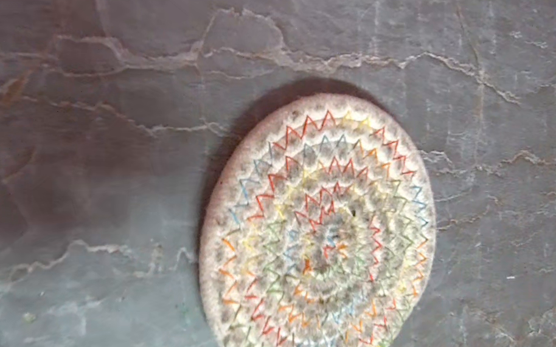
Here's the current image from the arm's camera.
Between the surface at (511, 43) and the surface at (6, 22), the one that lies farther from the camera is the surface at (511, 43).
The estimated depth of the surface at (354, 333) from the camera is 172 mm.
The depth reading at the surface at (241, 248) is 144 mm.
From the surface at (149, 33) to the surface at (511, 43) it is 179 mm.
